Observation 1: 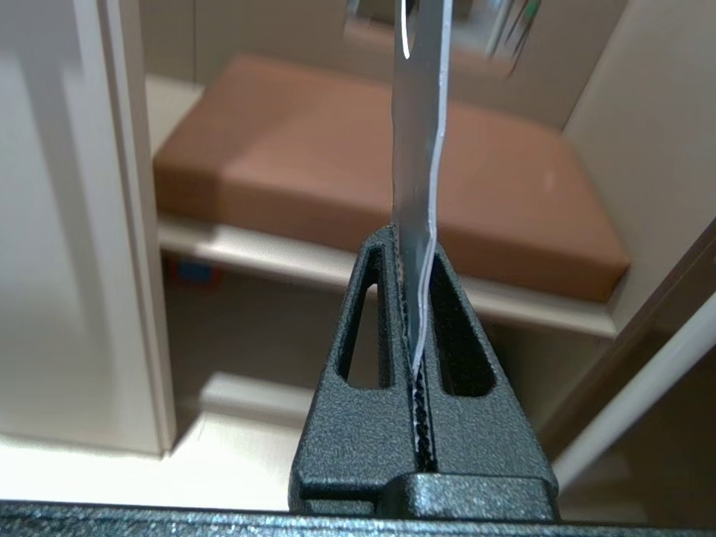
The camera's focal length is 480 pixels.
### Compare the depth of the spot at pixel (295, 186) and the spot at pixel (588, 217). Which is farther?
the spot at pixel (588, 217)

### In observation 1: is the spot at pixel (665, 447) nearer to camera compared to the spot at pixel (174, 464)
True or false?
false

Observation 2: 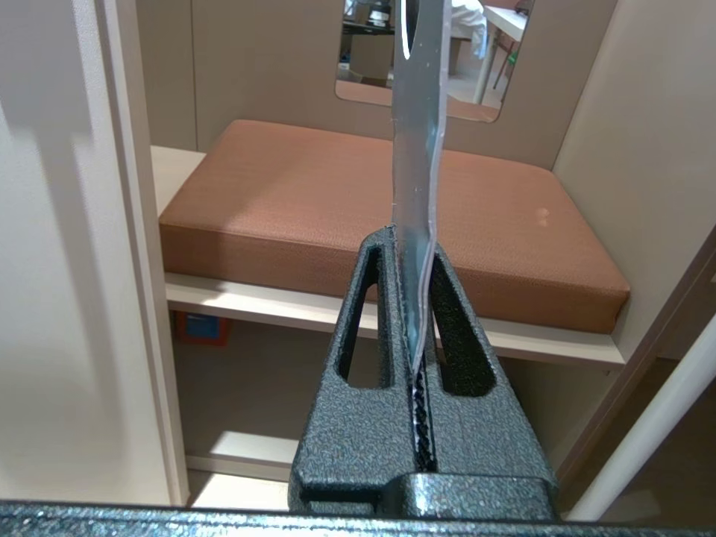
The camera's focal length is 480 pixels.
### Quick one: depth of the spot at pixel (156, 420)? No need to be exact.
26 in

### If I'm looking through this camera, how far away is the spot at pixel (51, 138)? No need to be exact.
17 in

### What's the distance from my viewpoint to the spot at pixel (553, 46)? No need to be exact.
36 in

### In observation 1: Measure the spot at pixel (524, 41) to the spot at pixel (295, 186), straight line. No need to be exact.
23 in

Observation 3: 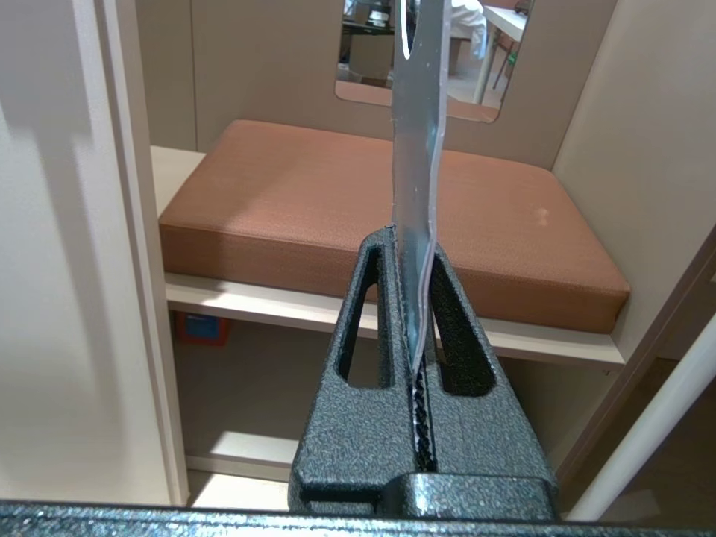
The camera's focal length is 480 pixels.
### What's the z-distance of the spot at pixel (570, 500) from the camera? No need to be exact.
34 in

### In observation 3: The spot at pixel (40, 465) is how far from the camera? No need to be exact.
28 in

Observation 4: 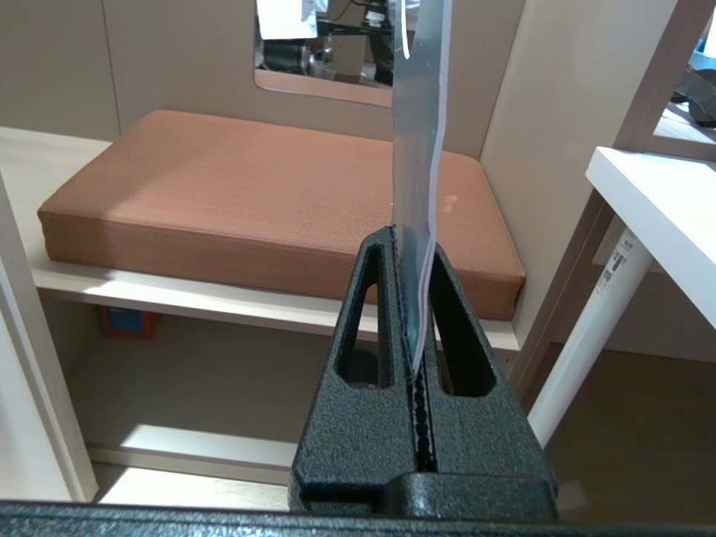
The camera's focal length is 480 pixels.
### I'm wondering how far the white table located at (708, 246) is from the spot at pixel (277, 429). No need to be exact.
29 in

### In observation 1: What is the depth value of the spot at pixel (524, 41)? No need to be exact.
36 in

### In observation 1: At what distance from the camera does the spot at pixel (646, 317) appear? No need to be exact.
26 in

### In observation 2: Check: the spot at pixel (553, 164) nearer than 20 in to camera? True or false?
false

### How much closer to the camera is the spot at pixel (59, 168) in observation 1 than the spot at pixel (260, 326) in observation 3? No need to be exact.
26 in

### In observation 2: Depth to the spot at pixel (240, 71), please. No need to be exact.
38 in

